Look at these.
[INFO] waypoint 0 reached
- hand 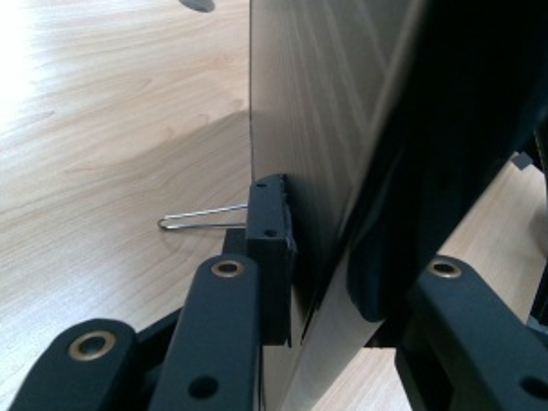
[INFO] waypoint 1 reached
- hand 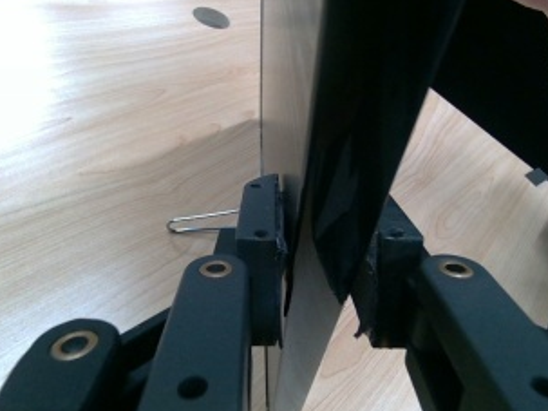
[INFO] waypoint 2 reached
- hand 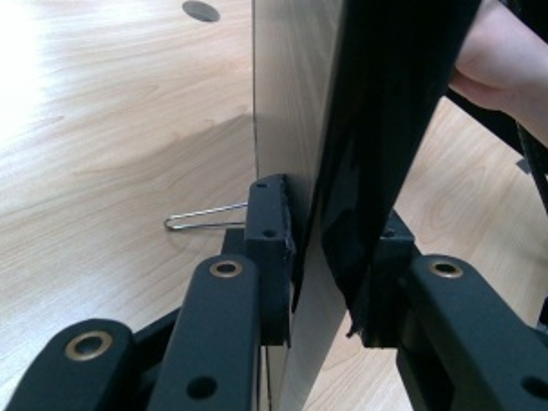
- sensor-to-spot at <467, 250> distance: 40.0 cm
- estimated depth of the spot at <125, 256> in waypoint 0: 26.9 cm
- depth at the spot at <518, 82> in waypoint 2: 30.4 cm
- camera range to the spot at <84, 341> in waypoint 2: 6.1 cm
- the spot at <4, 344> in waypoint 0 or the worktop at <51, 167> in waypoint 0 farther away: The worktop at <51, 167> in waypoint 0
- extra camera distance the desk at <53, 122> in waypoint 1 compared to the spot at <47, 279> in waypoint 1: 7.4 cm
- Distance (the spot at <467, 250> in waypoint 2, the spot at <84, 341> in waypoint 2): 40.8 cm
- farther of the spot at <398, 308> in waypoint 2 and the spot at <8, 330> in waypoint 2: The spot at <8, 330> in waypoint 2
